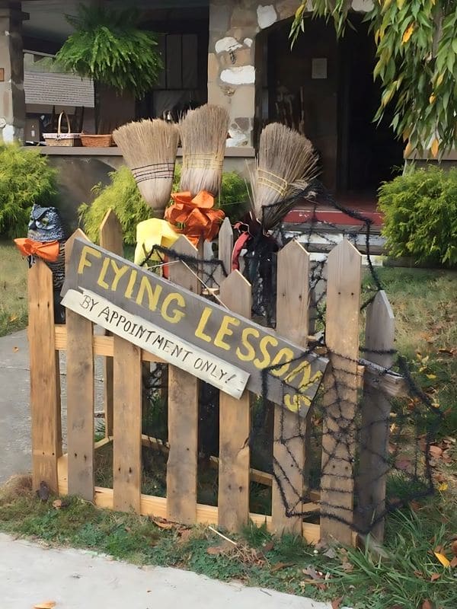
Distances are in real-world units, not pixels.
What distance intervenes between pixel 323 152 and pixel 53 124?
5.44 metres

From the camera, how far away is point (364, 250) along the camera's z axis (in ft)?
24.6

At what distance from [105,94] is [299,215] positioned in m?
5.16

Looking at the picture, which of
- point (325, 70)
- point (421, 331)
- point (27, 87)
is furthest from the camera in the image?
point (27, 87)

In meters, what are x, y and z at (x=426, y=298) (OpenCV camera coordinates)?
(1.73, -0.05, 6.41)

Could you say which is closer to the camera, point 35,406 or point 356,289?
point 356,289

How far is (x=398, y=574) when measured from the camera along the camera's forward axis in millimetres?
2545

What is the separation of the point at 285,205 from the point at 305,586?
151 centimetres

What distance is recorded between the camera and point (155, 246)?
302 centimetres

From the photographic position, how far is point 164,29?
11883mm

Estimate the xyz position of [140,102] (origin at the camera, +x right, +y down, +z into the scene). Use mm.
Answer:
(-1434, -3296, 12016)

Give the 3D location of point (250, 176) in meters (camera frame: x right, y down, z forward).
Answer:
(0.10, -0.59, 3.42)

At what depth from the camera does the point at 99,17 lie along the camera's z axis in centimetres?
923

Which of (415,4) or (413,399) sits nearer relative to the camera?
(415,4)

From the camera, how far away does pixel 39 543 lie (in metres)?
2.90

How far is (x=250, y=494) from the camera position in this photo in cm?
319

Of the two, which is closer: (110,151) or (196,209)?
(196,209)

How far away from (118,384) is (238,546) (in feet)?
2.61

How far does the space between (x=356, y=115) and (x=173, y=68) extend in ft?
11.0

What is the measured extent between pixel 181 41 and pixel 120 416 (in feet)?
33.0

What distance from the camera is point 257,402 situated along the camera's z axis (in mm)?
3723

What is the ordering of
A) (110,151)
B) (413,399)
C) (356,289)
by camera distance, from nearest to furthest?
(356,289) < (413,399) < (110,151)

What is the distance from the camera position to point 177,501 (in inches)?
117
